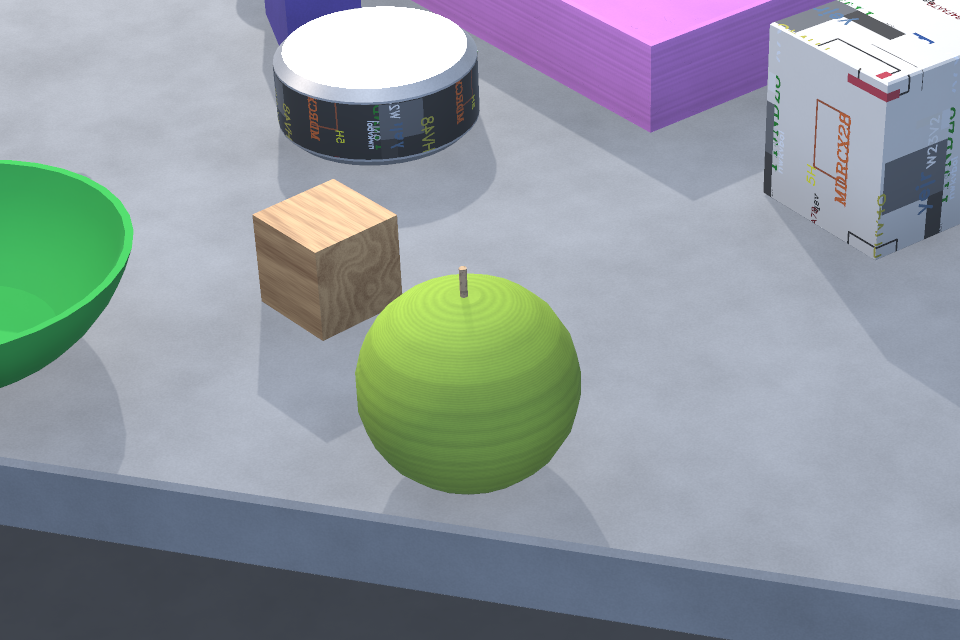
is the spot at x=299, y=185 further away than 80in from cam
No

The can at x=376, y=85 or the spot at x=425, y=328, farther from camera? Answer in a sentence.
It's the can at x=376, y=85.

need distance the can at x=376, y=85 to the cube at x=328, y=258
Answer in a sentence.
My estimate is 5.0in.

